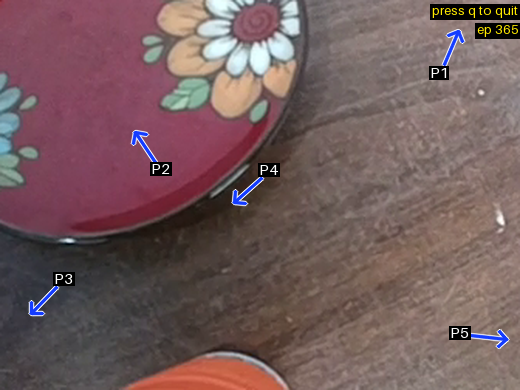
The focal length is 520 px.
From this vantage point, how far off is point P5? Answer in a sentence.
The camera is 7.0 in from point P5.
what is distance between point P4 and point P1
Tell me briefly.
About 4.8 in, straight-line.
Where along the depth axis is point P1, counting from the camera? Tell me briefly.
8.3 in.
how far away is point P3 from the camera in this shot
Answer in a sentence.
It's roughly 7.2 in from the lens.
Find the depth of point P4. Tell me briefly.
About 7.5 in from the camera.
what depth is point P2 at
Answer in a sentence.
I'd say 7.5 in.
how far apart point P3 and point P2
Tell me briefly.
Best guess: 3.1 in.
